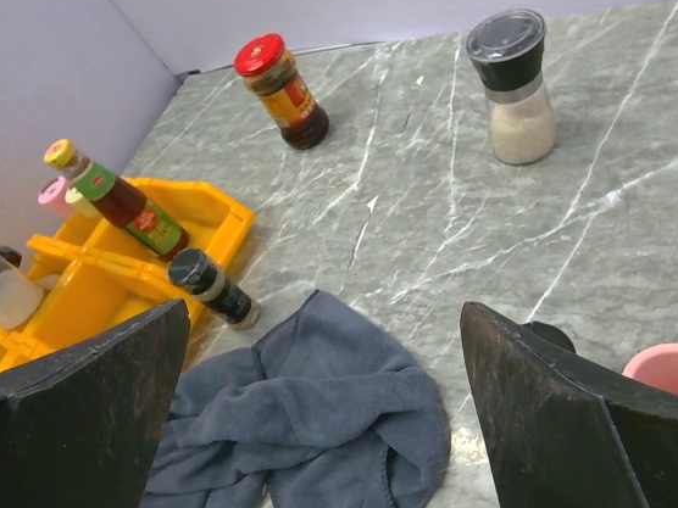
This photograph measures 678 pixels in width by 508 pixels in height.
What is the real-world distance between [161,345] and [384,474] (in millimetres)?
280

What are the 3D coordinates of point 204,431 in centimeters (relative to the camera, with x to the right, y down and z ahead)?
(-11.4, 15.1, 40.4)

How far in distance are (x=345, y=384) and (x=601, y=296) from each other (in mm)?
215

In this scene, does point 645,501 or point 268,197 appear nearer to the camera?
point 645,501

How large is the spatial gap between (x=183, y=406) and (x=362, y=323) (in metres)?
0.193

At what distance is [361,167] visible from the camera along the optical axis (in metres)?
0.571

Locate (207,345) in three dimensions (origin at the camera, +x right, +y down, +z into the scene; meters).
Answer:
(-0.143, 0.100, 0.523)

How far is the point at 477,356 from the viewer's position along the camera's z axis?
0.132 meters

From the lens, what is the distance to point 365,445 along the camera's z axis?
0.378 meters

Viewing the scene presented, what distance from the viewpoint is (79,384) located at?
3.53 inches

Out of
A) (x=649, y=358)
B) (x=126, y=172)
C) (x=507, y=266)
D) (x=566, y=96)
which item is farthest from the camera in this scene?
(x=126, y=172)

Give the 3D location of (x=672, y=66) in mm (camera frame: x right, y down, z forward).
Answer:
(326, -183, 464)

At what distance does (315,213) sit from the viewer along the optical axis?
56.2 cm

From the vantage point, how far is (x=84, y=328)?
1.944 ft

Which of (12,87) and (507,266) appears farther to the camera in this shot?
(12,87)

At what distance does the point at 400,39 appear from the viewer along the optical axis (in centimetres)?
67.9

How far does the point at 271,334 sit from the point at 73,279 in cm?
26.5

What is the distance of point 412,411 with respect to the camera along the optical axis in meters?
0.363

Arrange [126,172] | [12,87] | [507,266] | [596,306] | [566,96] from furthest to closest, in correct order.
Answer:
[126,172] → [12,87] → [566,96] → [507,266] → [596,306]

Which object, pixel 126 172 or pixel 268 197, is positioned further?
pixel 126 172

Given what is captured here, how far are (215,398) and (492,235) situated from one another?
0.949 feet

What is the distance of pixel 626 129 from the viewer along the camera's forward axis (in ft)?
1.466

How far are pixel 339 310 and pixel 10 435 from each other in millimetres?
391
